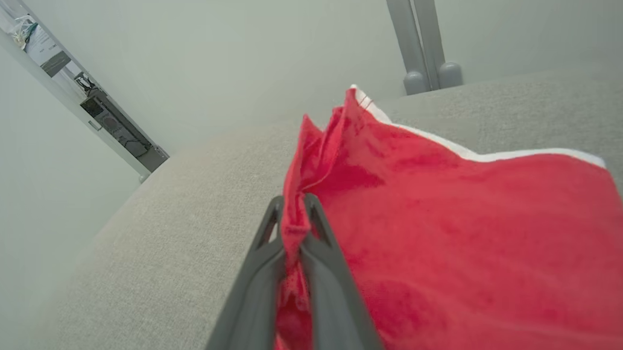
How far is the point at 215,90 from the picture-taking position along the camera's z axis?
32.79 inches

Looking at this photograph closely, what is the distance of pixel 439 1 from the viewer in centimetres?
52.6

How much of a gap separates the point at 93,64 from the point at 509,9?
1125 millimetres

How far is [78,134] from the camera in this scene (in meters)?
0.776

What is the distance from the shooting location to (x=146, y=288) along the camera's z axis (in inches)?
11.45

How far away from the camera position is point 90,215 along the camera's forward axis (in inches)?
31.04

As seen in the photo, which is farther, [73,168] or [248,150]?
[73,168]

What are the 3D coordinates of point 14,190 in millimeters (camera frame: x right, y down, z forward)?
(-727, 36, 645)

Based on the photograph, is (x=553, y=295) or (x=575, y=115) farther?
(x=575, y=115)

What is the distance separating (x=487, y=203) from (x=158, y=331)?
0.270 metres

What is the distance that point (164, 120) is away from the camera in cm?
100.7

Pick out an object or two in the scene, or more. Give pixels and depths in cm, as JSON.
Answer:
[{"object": "red cloth", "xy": [440, 248], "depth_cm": 17.1}]

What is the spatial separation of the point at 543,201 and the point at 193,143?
1043 millimetres

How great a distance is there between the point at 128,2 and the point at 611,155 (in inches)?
36.64

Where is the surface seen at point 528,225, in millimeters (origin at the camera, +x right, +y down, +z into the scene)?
(114, 27, 165)

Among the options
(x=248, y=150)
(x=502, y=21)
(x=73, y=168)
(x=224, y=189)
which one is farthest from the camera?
(x=73, y=168)

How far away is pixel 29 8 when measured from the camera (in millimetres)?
789

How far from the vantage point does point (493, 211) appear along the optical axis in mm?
177
